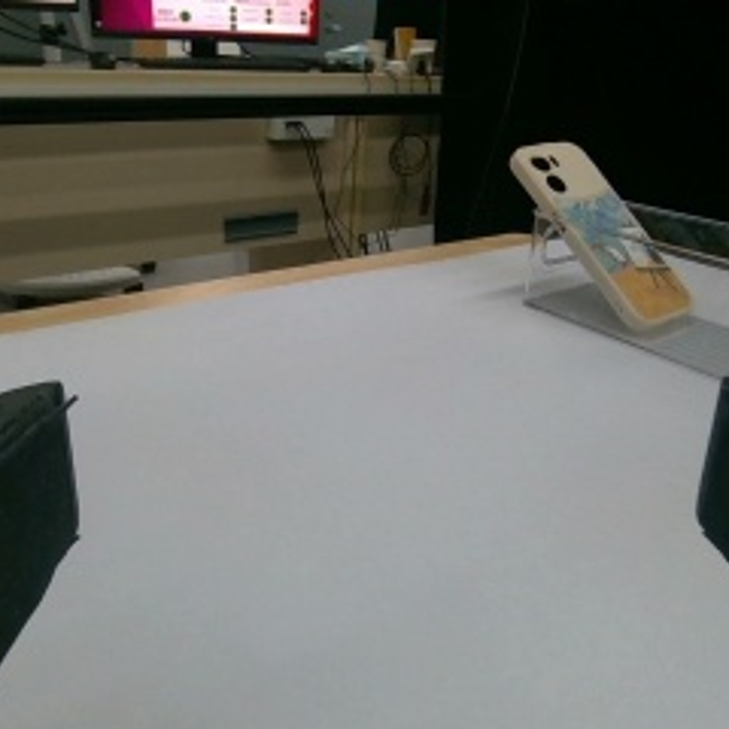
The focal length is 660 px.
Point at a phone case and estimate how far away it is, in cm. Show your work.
Pixel: (554, 171)
Endpoints: (538, 146), (666, 319)
Apparent size = √((666 - 538)² + (319 - 146)²) = 215 px
True size ≈ 16.4 cm
Depth = focal length · true size / apparent size = 660 · 16.4 / 215 = 50.3 cm
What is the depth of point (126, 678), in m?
0.199
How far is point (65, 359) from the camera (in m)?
0.400
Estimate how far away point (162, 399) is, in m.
0.360
